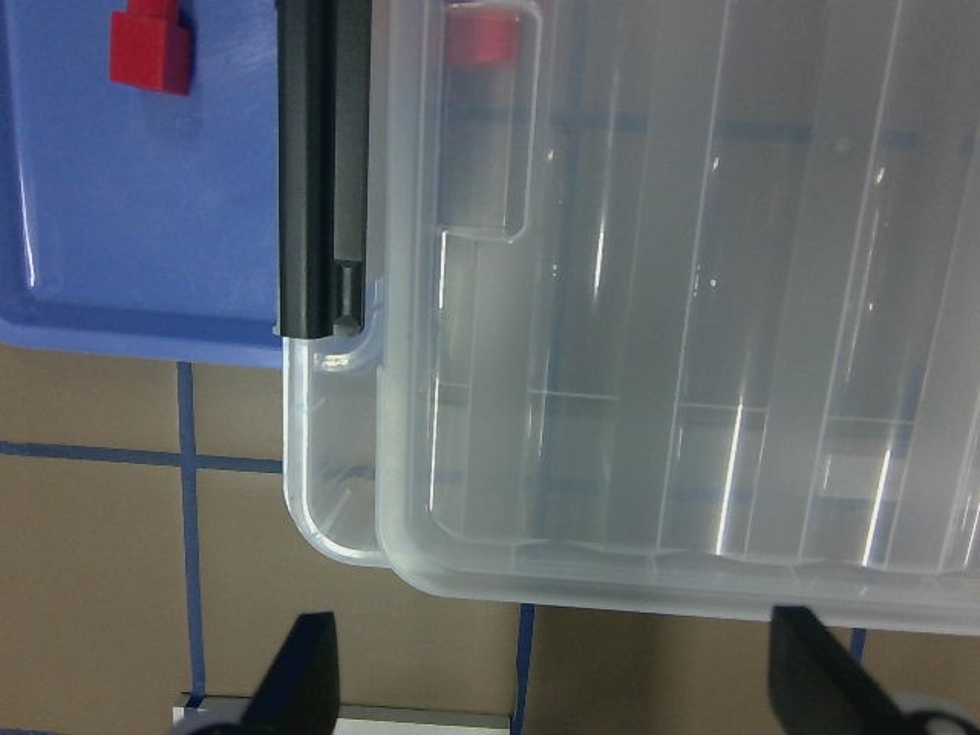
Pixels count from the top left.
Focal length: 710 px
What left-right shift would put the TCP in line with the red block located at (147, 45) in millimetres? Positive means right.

-207

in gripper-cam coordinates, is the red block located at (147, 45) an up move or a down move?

up

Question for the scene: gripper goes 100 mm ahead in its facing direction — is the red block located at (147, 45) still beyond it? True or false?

true

